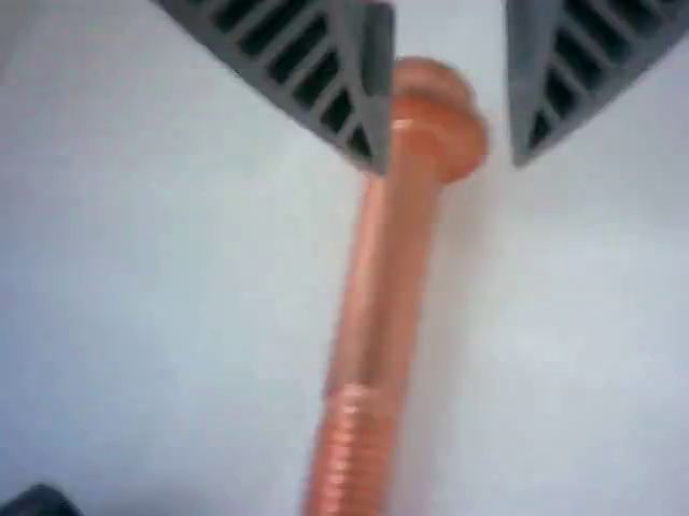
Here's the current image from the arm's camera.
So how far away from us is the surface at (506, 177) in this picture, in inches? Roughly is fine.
6
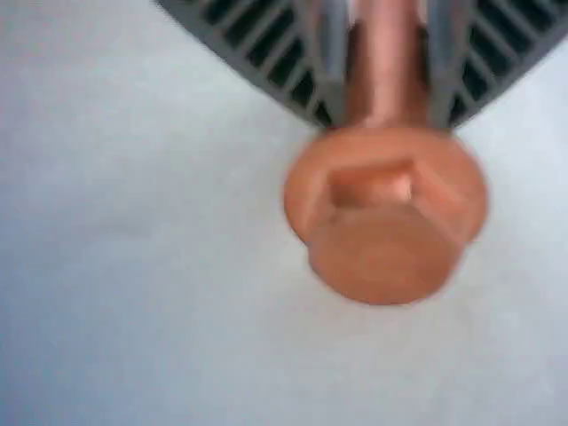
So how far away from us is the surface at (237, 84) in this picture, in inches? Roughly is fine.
5
